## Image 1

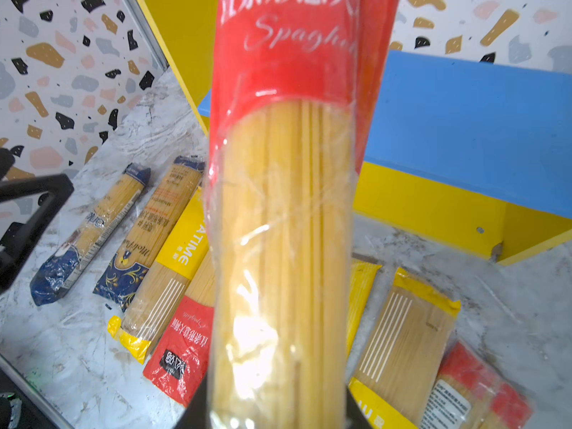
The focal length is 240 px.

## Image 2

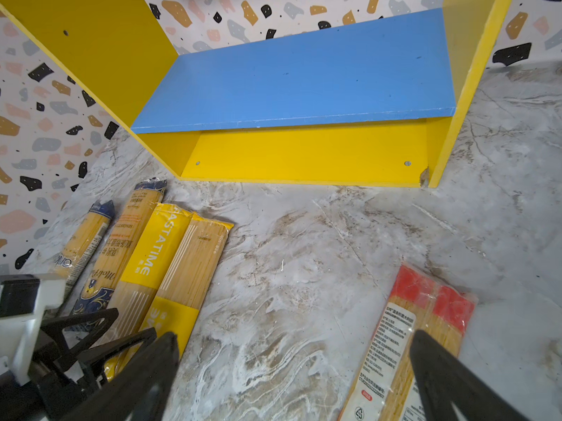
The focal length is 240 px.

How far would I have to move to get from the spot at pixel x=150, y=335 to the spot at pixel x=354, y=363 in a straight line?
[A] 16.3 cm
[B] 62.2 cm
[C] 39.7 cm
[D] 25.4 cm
[D] 25.4 cm
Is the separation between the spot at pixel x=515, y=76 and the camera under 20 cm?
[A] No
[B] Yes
[A] No
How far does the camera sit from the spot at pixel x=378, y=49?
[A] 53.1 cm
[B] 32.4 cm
[B] 32.4 cm
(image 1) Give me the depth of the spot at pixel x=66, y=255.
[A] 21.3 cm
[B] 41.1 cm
[B] 41.1 cm
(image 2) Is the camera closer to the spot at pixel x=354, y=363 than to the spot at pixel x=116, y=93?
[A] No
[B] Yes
[B] Yes
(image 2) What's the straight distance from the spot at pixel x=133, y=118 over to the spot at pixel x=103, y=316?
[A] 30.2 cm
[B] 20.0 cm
[A] 30.2 cm
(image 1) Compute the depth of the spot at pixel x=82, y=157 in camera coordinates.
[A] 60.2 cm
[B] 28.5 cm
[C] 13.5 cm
[A] 60.2 cm
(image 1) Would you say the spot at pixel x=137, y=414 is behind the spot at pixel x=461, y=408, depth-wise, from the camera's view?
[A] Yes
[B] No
[A] Yes
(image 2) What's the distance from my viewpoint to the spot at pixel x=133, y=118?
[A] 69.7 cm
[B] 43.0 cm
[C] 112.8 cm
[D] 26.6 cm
[B] 43.0 cm
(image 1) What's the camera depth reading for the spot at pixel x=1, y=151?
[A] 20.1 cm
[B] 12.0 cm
[A] 20.1 cm
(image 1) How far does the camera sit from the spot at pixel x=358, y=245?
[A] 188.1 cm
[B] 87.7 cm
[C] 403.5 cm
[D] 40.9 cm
[D] 40.9 cm
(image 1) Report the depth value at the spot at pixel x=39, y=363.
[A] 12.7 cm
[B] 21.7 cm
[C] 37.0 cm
[C] 37.0 cm
